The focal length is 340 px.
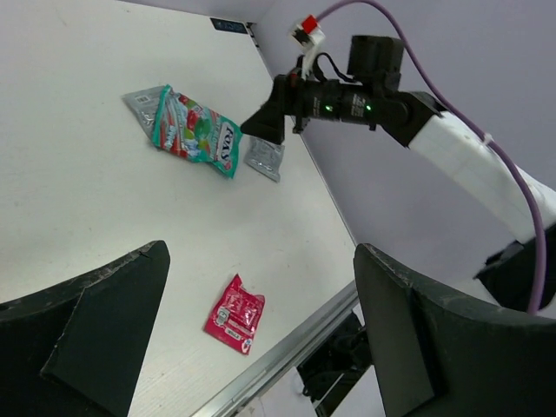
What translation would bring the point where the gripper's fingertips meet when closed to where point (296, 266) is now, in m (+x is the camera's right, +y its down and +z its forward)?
(0.056, 0.093, 0.539)

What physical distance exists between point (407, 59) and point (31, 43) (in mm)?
665

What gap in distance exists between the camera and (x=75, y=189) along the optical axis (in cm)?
47.1

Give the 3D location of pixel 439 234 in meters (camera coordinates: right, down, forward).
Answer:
(0.372, 0.050, 0.753)

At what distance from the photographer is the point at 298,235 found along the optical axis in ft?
2.370

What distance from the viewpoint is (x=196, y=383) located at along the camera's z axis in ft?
1.591

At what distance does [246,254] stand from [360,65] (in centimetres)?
35.8

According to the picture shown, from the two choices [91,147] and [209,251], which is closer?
[91,147]

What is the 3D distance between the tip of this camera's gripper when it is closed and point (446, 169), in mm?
365

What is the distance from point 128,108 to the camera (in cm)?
56.8

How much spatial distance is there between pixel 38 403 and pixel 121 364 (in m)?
0.033

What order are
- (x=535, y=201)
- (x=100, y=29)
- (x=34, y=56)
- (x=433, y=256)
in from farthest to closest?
(x=433, y=256)
(x=100, y=29)
(x=34, y=56)
(x=535, y=201)

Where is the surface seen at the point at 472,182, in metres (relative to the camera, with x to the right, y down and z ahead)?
(0.245, -0.036, 0.413)

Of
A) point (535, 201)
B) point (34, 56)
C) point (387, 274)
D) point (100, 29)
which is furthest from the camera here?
point (100, 29)

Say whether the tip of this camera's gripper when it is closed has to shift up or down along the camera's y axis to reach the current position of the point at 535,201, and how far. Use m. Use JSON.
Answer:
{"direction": "up", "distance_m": 0.027}

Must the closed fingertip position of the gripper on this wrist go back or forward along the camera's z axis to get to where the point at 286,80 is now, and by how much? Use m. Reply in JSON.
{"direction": "forward", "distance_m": 0.314}

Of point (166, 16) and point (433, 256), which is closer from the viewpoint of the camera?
point (166, 16)

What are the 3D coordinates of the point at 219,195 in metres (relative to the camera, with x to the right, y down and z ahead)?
(-0.095, -0.029, 0.626)

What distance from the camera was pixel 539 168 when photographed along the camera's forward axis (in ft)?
1.956

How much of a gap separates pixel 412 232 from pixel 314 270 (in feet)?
0.854

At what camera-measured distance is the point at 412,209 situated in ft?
2.553

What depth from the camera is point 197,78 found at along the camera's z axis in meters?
0.693

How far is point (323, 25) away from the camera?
2.598 feet

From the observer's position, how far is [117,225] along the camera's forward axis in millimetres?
491

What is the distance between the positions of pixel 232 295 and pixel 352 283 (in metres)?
0.333

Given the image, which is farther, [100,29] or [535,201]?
[100,29]
